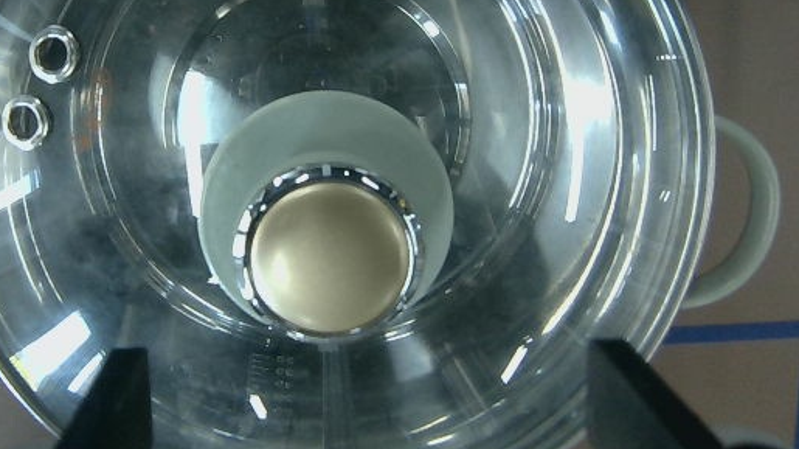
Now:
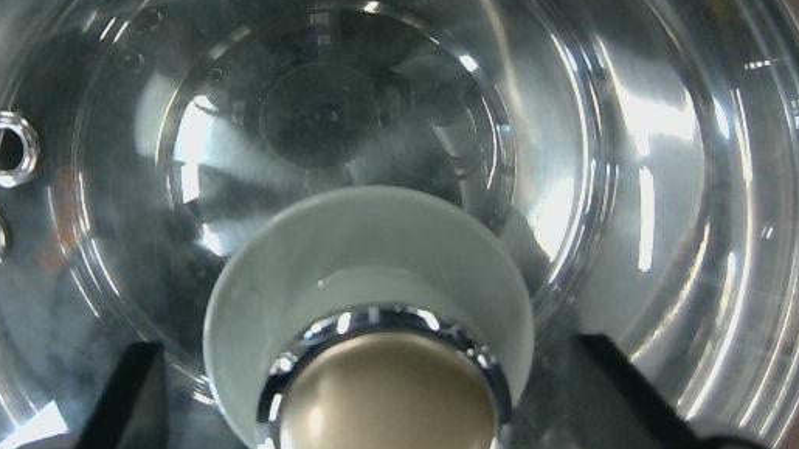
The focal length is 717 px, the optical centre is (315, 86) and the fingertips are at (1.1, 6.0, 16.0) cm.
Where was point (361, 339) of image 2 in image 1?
[316, 186]
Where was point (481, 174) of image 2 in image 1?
[442, 129]
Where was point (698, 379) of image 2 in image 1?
[595, 311]
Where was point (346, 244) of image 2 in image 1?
[310, 131]
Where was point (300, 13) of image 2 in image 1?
out of view
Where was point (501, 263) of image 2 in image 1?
[432, 159]
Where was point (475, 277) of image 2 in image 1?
[409, 166]
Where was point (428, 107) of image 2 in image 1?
[398, 69]
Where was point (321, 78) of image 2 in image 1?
[308, 37]
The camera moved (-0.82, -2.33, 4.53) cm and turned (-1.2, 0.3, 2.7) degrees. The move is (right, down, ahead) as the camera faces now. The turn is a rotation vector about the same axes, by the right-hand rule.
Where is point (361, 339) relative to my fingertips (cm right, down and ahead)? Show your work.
In image 1: (316, 186)
Lens distortion: small
With the camera's turn undone = (316, 186) rotated by (1.2, -0.3, -2.7) degrees = (317, 171)
Parallax in y = 171 - 339 = -168 px
Pixels from centre = 171 - 86 = 85 px
Depth = (focal length * move down - pixels from centre * move ahead) / parallax = (717 * (-2.33) - 85 * 4.53) / (-168) = (-1670.61 - 385.05) / (-168) = -2055.66 / (-168) = 12.2 cm
Right of the camera = (x - centre x) * depth / focal length = (361 - 315) * 12.2 / 717 = 0.8 cm
Down from the camera = (y - centre y) * depth / focal length = (339 - 86) * 12.2 / 717 = 4.3 cm
Offset = (right, down, depth) - fingertips = (0.8, 4.3, 12.2) - (1.1, 6.0, 16.0) = (-0.3, -1.7, -3.8) cm
Between the fingers? no
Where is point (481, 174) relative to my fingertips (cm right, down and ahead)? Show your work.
In image 1: (442, 129)
Lens distortion: small
With the camera's turn undone = (442, 129) rotated by (1.2, -0.3, -2.7) degrees = (440, 108)
Parallax in y = 108 - 174 = -66 px
Pixels from centre = 108 - 86 = 22 px
Depth = (focal length * move down - pixels from centre * move ahead) / parallax = (717 * (-2.33) - 22 * 4.53) / (-66) = (-1670.61 - 99.66) / (-66) = -1770.27 / (-66) = 26.8 cm
Right of the camera = (x - centre x) * depth / focal length = (481 - 315) * 26.8 / 717 = 6.2 cm
Down from the camera = (y - centre y) * depth / focal length = (174 - 86) * 26.8 / 717 = 3.3 cm
Offset = (right, down, depth) - fingertips = (6.2, 3.3, 26.8) - (1.1, 6.0, 16.0) = (5.1, -2.7, 10.8) cm
Between the fingers? no
